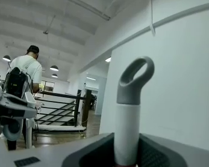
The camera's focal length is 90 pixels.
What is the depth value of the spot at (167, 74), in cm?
Estimated at 73 cm.
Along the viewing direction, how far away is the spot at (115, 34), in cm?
The spot at (115, 34) sits about 184 cm away.
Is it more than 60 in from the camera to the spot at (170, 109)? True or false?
False
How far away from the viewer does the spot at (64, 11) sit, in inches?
Its depth is about 101 in.
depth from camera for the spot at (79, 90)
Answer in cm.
The camera is 399 cm from the spot at (79, 90).
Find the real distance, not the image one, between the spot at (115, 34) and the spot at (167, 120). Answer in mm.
Around 1868 mm.
